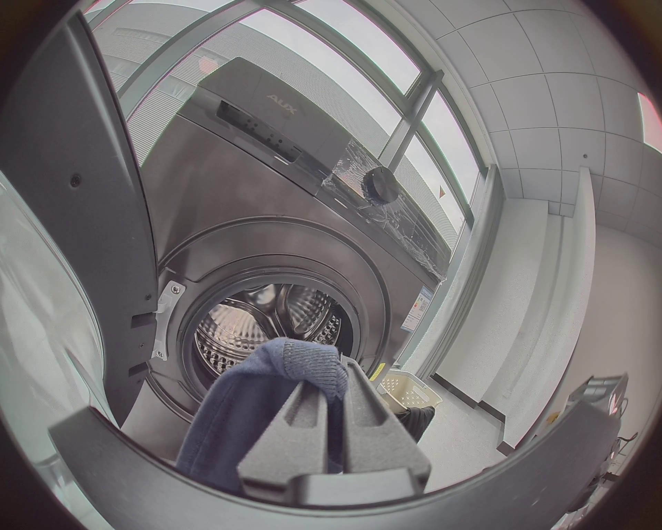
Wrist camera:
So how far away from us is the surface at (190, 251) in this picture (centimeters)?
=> 18.3
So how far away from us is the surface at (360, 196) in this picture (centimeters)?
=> 24.7
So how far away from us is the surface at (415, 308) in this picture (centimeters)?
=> 38.0
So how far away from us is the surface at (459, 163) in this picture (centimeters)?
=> 160.4
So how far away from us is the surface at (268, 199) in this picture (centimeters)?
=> 20.5
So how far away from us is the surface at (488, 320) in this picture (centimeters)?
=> 165.6
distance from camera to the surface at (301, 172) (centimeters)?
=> 20.9
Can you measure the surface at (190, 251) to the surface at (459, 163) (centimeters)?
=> 243.4
